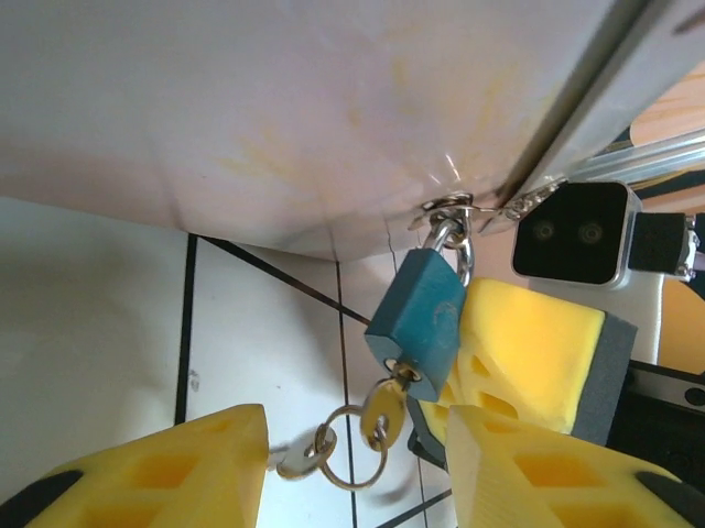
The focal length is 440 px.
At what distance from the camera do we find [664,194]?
0.68 m

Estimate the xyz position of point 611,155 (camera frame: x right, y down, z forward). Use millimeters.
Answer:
(421, -179, 695)

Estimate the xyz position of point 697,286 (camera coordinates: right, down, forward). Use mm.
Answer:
(501, 29, 622)

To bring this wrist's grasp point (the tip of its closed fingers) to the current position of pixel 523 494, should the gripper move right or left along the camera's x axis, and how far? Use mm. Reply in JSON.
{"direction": "right", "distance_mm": 22}

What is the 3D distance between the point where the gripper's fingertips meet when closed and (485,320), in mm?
37

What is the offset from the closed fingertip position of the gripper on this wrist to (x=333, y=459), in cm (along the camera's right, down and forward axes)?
(-0.8, 4.4, 8.1)

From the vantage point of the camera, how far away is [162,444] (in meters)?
0.07

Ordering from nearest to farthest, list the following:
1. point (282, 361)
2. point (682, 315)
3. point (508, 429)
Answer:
point (508, 429)
point (282, 361)
point (682, 315)

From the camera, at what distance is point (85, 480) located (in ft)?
0.20

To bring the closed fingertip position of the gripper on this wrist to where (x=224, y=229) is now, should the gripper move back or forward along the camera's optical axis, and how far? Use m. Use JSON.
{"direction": "forward", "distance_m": 0.030}

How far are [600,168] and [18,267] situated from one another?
0.80 metres

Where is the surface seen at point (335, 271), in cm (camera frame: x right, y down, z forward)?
(-0.7, 0.2, 21.8)

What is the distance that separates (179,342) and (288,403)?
2.13 inches

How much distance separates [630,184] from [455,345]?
75.3 centimetres

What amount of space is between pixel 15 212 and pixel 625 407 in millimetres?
180

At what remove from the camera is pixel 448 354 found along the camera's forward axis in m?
0.10

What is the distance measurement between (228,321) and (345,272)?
0.10 meters

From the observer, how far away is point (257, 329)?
14.7cm

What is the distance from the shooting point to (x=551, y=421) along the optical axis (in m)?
0.10

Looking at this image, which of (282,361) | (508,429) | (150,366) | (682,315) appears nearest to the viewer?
(508,429)

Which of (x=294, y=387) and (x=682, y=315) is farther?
(x=682, y=315)

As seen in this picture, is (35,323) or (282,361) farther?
(282,361)

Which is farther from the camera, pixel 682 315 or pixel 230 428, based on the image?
pixel 682 315

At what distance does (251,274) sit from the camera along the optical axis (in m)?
0.15

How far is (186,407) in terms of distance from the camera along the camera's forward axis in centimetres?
11.2

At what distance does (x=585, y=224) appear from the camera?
17.5 centimetres

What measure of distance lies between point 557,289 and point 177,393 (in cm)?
15.2
